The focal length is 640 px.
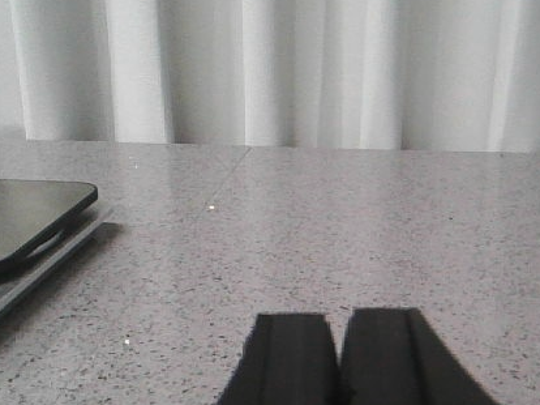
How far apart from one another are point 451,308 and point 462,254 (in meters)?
0.08

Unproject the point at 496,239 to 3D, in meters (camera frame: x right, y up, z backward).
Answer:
(0.165, -0.027, -0.459)

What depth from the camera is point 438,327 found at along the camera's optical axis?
1.138ft

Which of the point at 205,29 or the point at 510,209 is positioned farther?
the point at 205,29

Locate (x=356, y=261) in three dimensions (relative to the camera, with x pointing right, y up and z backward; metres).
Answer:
(0.058, -0.040, -0.429)

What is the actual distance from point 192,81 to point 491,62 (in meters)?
0.33

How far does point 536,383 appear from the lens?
0.30 m

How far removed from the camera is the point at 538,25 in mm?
644

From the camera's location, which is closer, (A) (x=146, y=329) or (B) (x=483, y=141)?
(A) (x=146, y=329)

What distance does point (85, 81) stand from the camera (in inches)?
30.40

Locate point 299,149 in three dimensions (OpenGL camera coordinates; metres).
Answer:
(0.033, 0.059, -0.710)

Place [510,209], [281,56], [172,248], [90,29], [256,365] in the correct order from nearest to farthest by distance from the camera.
1. [256,365]
2. [172,248]
3. [510,209]
4. [281,56]
5. [90,29]

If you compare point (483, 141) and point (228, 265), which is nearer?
point (228, 265)

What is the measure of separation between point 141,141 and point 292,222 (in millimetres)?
315

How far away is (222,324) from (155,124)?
427 mm

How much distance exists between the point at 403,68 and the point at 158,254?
0.37 metres

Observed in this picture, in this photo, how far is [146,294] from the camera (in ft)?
1.29

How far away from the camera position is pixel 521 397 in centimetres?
28.8

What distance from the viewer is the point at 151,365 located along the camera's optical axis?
0.32 metres

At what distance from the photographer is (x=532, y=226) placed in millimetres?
482

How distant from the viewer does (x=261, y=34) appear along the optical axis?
69.1cm

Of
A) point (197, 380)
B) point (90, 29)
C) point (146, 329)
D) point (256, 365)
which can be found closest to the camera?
point (256, 365)

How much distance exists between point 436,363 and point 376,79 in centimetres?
62.5
